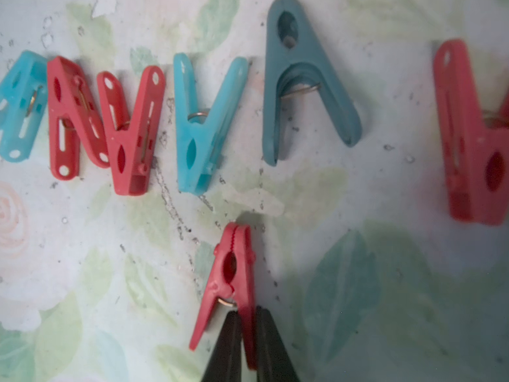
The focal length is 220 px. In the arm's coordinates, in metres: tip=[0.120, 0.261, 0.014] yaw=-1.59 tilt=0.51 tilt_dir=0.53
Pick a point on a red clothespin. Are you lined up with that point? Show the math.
Red clothespin: pixel (230, 278)
Where the gripper would land: (247, 311)
Offset right in the image ≈ -0.004 m
Offset up in the image ≈ 0.017 m
Image right, in the arm's axes = (cos(yaw), sin(yaw)) = (cos(-1.59), sin(-1.59)) = (-0.019, -1.000)
Image up, in the arm's axes = (-sin(yaw), cos(yaw)) = (1.000, -0.019)
Move = offset right × image right + offset up × image up = -0.004 × (-0.019, -1.000) + 0.017 × (1.000, -0.019) = (0.017, 0.004) m
Target = tip + move = (0.120, 0.261) + (0.017, 0.004) = (0.137, 0.265) m
Length of the move = √(0.017² + 0.004²) = 0.017 m
Lined up (within 0.02 m)? 0.017 < 0.02, so yes
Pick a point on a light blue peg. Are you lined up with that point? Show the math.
Light blue peg: pixel (205, 126)
Where the gripper would land: (247, 311)
Offset right in the image ≈ -0.014 m
Offset up in the image ≈ 0.076 m
Image right, in the arm's axes = (cos(yaw), sin(yaw)) = (cos(-1.59), sin(-1.59)) = (-0.019, -1.000)
Image up, in the arm's axes = (-sin(yaw), cos(yaw)) = (1.000, -0.019)
Move = offset right × image right + offset up × image up = -0.014 × (-0.019, -1.000) + 0.076 × (1.000, -0.019) = (0.076, 0.013) m
Target = tip + move = (0.120, 0.261) + (0.076, 0.013) = (0.196, 0.274) m
Length of the move = √(0.076² + 0.013²) = 0.077 m
Lined up (within 0.02 m)? 0.077 ≥ 0.02, so no
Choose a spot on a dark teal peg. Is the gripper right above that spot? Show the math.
Dark teal peg: pixel (303, 81)
Where the gripper would land: (247, 311)
Offset right in the image ≈ 0.023 m
Offset up in the image ≈ 0.090 m
Image right, in the arm's axes = (cos(yaw), sin(yaw)) = (cos(-1.59), sin(-1.59)) = (-0.019, -1.000)
Image up, in the arm's axes = (-sin(yaw), cos(yaw)) = (1.000, -0.019)
Move = offset right × image right + offset up × image up = 0.023 × (-0.019, -1.000) + 0.090 × (1.000, -0.019) = (0.090, -0.025) m
Target = tip + move = (0.120, 0.261) + (0.090, -0.025) = (0.210, 0.236) m
Length of the move = √(0.090² + (-0.025)²) = 0.093 m
Lined up (within 0.02 m)? 0.093 ≥ 0.02, so no
